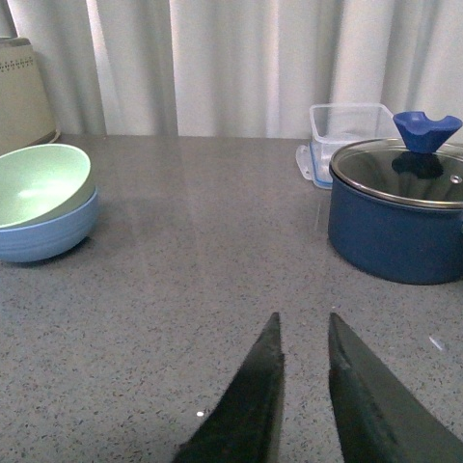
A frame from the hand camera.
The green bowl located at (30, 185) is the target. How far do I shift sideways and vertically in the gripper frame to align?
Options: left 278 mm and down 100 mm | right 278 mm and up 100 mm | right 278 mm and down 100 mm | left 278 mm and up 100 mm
left 278 mm and down 100 mm

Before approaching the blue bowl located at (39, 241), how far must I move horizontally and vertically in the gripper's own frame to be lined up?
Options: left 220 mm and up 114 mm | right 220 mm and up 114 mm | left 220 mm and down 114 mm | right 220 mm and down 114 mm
left 220 mm and down 114 mm

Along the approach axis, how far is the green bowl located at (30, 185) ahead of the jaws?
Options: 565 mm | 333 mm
333 mm

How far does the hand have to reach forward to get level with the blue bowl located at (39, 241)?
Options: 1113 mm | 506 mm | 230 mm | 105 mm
230 mm

